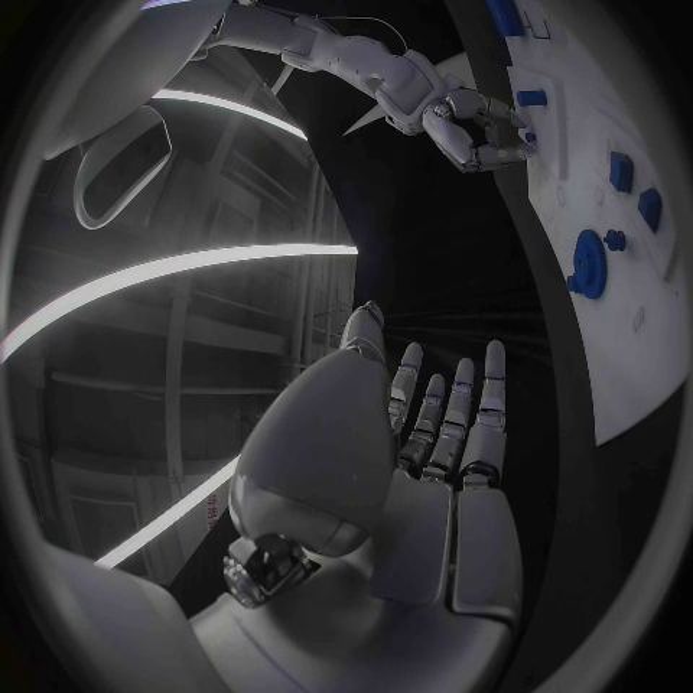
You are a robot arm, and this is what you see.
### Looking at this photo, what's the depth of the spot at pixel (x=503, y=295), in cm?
That's 88.1 centimeters.

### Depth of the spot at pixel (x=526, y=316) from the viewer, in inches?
Around 29.0 inches.

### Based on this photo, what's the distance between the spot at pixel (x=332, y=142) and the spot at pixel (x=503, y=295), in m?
That's roughly 1.541 meters.

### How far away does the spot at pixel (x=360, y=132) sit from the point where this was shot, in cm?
Its depth is about 113.4 centimeters.

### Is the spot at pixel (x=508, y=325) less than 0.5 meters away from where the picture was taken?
No.

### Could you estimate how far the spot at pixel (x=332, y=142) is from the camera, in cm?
Depth: 126.9 centimeters.

